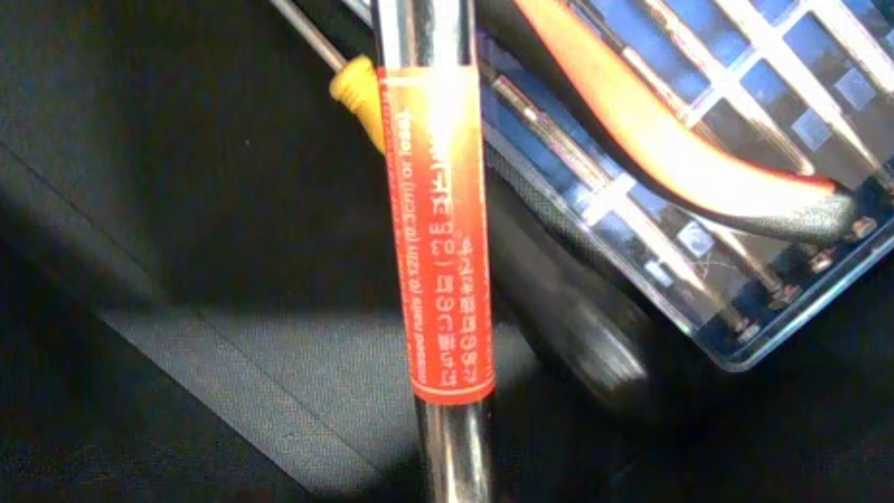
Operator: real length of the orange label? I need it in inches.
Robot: 1.4
